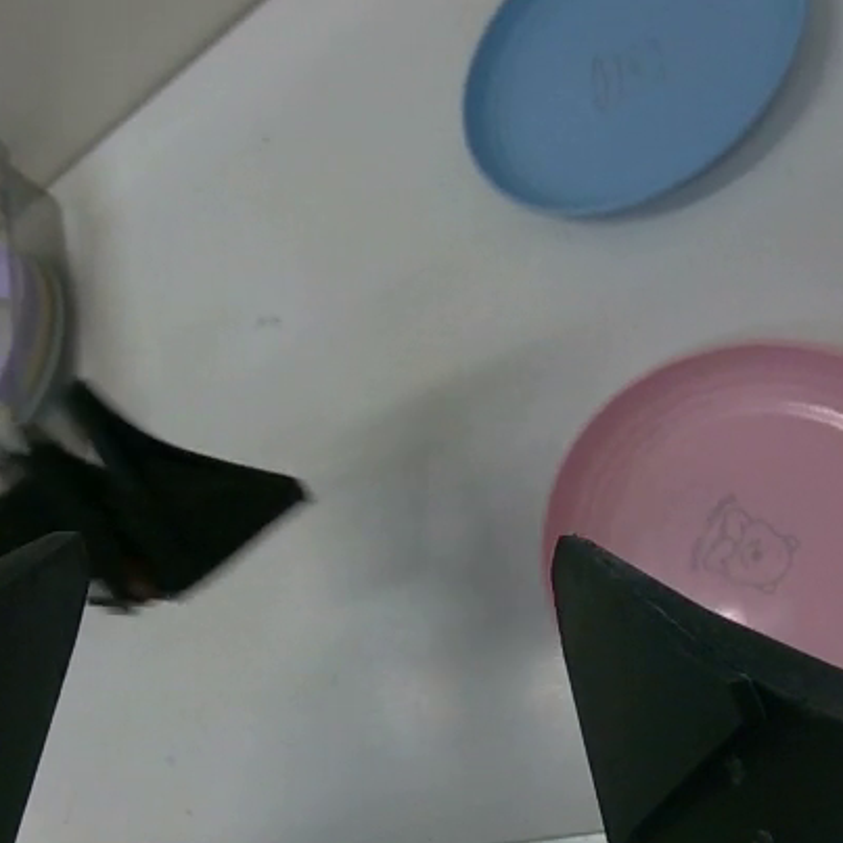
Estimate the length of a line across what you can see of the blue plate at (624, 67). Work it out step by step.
Physical size ≈ 18.8 cm
Edges: (467, 84), (779, 84)
Size in pixels = 779 - 467 = 312 px
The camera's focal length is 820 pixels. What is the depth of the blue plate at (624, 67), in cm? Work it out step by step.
Distance = focal length · physical size / size in pixels = 820 · 18.8 / 312 = 49.4 cm
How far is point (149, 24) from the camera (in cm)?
73.3
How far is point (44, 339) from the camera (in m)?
0.764
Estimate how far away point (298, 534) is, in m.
0.572
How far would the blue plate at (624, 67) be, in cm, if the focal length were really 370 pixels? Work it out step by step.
Distance = focal length · physical size / size in pixels = 370 · 18.8 / 312 = 22.3 cm
